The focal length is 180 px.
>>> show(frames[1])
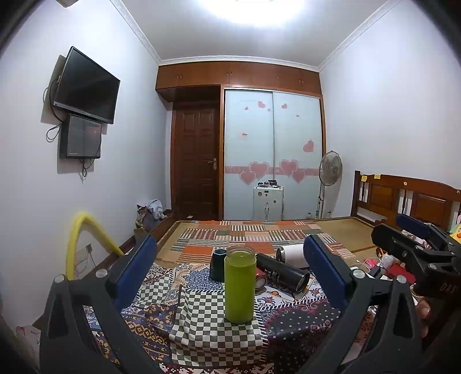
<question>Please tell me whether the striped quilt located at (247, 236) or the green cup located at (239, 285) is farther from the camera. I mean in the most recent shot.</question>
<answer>striped quilt</answer>
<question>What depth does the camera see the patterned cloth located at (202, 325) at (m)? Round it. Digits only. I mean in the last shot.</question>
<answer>0.3</answer>
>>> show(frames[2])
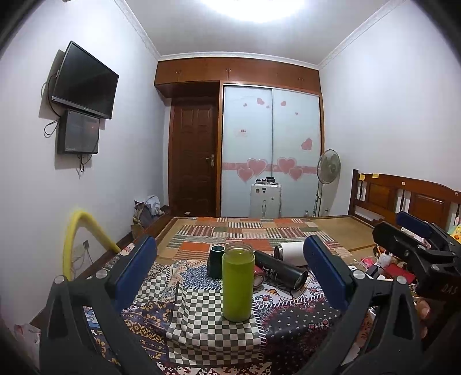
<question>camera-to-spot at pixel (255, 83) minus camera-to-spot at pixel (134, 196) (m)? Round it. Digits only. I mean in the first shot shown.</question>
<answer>0.4</answer>
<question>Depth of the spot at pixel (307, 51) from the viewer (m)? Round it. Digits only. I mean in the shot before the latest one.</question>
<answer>1.7</answer>
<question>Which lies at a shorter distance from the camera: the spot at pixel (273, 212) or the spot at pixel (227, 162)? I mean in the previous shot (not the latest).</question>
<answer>spot at pixel (273, 212)</answer>
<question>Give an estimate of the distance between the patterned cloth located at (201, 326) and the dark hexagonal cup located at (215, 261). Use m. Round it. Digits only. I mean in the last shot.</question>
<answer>0.2</answer>
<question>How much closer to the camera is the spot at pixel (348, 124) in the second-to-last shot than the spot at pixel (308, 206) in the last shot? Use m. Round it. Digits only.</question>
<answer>0.8</answer>
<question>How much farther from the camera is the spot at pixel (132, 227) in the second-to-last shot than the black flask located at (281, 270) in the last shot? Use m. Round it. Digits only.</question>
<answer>1.3</answer>
